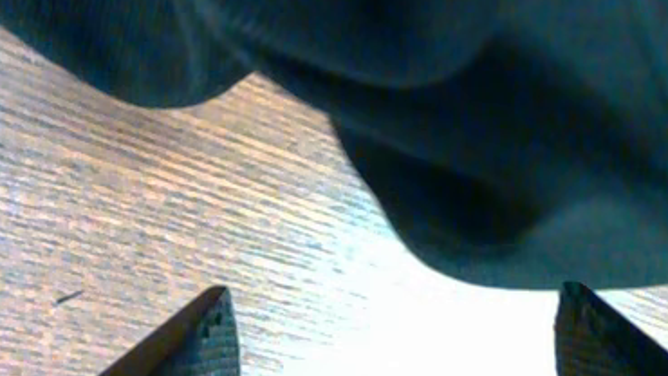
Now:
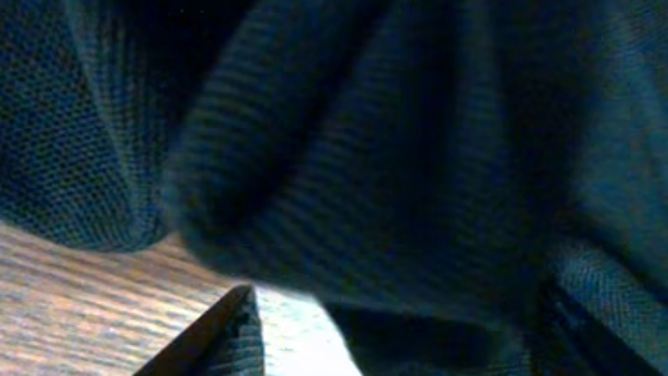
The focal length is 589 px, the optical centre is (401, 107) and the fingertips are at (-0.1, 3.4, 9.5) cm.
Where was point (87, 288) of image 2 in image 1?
[152, 162]
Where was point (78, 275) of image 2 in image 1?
[143, 151]
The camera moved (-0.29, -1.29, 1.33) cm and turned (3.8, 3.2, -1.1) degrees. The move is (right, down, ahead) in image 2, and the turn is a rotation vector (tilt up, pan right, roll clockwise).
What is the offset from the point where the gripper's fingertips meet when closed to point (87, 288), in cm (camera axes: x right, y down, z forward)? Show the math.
In image 1: (152, 162)
Lens distortion: small
Corrected for the turn = (152, 162) rotated by (-3.8, -3.2, 1.1) degrees = (109, 198)
Shift in y = 198 − 288 = -90 px
Pixels from centre = 198 − 107 = 91 px
Depth = (focal length × move down − pixels from centre × move ahead) ÷ shift = (589 × (-1.29) − 91 × 1.33) ÷ (-90) = (-759.81 − 121.03) ÷ (-90) = -880.84 ÷ (-90) = 9.8 cm
Right of the camera = (x − centre x) × depth ÷ focal length = (87 − 401) × 9.8 ÷ 589 = -5.2 cm
Down from the camera = (y − centre y) × depth ÷ focal length = (288 − 107) × 9.8 ÷ 589 = 3.0 cm
From the fingertips = (right, down, depth) − fingertips = (-5.2, 3.0, 9.8) − (-0.1, 3.4, 9.5) = (-5.1, -0.4, 0.3) cm
Is that point where the fingertips would close? no
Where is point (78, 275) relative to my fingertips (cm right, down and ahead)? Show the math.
In image 1: (143, 151)
Lens distortion: small
Corrected for the turn = (143, 151) rotated by (-3.8, -3.2, 1.1) degrees = (100, 187)
Shift in y = 187 − 275 = -88 px
Pixels from centre = 187 − 107 = 80 px
Depth = (focal length × move down − pixels from centre × move ahead) ÷ shift = (589 × (-1.29) − 80 × 1.33) ÷ (-88) = (-759.81 − 106.4) ÷ (-88) = -866.21 ÷ (-88) = 9.8 cm
Right of the camera = (x − centre x) × depth ÷ focal length = (78 − 401) × 9.8 ÷ 589 = -5.4 cm
Down from the camera = (y − centre y) × depth ÷ focal length = (275 − 107) × 9.8 ÷ 589 = 2.8 cm
From the fingertips = (right, down, depth) − fingertips = (-5.4, 2.8, 9.8) − (-0.1, 3.4, 9.5) = (-5.3, -0.6, 0.3) cm
Is that point where the fingertips would close? no
